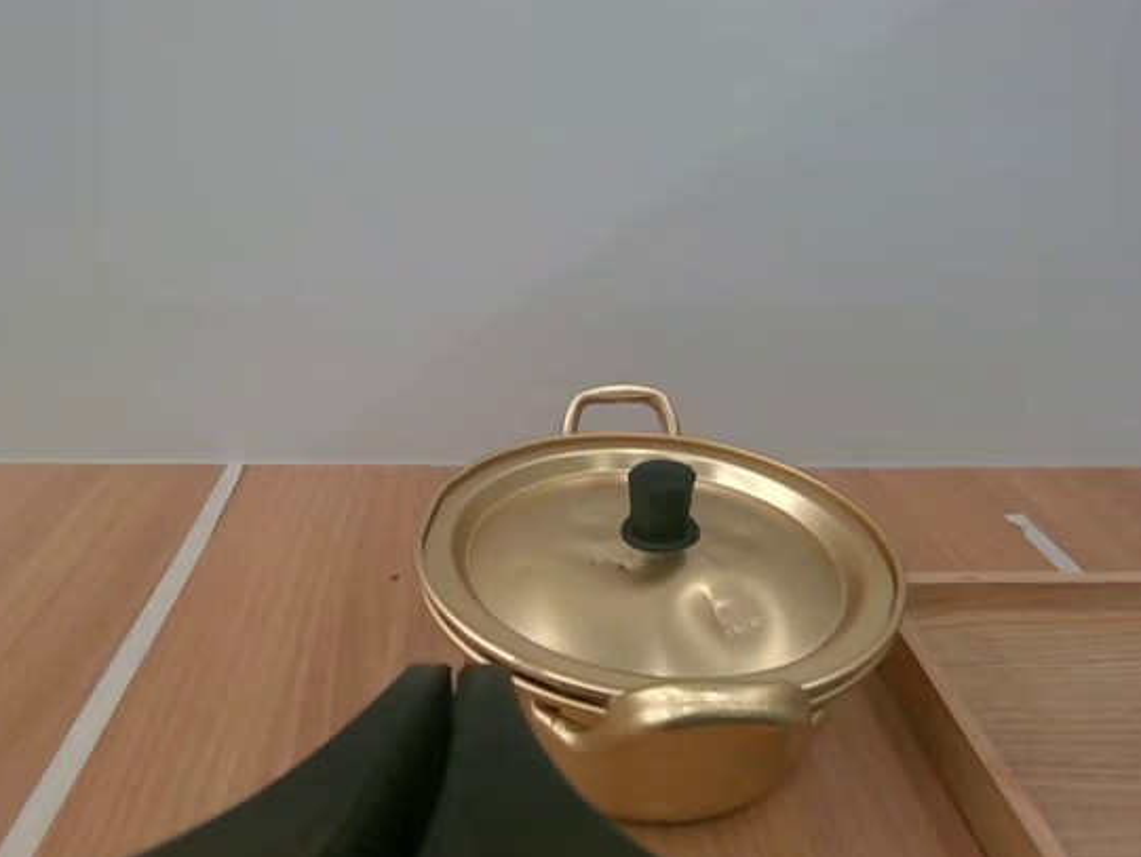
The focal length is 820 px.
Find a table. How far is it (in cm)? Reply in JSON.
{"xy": [26, 625], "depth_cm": 34.9}
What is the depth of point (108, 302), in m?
0.43
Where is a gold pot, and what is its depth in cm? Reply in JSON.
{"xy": [701, 763], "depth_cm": 22.4}
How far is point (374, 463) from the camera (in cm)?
48.9
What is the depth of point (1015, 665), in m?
0.34
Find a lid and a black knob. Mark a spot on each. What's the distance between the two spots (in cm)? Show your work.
Lid: at (553, 562), depth ≈ 27.8 cm
Black knob: at (659, 505), depth ≈ 27.6 cm
Gap across the image ≈ 4.0 cm
Depth gap = 27.8 − 27.6 = 0.2 cm
Distance = √(gap across the image² + depth gap²) = √(4.0² + 0.2²) = 4.0 cm
